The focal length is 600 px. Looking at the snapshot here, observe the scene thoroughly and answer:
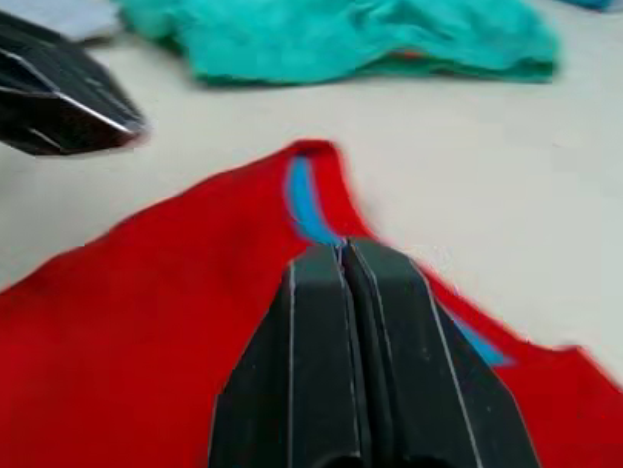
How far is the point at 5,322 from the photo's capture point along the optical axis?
17.1 cm

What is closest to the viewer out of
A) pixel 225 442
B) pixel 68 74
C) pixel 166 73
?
pixel 225 442

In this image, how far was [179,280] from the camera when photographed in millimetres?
190

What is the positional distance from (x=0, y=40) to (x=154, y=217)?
8.0cm

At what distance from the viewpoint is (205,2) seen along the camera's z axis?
0.353 meters

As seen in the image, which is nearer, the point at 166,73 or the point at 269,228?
the point at 269,228

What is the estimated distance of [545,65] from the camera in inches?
14.93

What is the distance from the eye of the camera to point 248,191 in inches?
8.73

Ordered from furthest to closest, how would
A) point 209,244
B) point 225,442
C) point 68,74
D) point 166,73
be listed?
point 166,73 > point 209,244 > point 68,74 > point 225,442

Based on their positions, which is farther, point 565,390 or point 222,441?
point 565,390

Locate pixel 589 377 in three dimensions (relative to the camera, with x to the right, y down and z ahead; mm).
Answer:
(80, 41, 174)

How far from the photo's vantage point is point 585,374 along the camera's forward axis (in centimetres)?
17.5

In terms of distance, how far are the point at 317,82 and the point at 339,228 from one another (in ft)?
0.518

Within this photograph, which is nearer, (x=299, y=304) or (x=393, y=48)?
(x=299, y=304)

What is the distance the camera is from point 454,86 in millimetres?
357

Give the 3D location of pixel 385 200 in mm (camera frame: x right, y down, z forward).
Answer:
(30, -14, 247)

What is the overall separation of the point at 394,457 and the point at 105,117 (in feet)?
0.369

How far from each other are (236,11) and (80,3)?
139 millimetres

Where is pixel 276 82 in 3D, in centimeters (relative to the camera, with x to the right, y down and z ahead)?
(-2.0, -8.6, 34.1)

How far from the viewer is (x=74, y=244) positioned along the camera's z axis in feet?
0.698

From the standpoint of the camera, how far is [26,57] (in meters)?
0.143

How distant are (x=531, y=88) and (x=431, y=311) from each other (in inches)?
12.86

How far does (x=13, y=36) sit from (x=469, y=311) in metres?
0.154
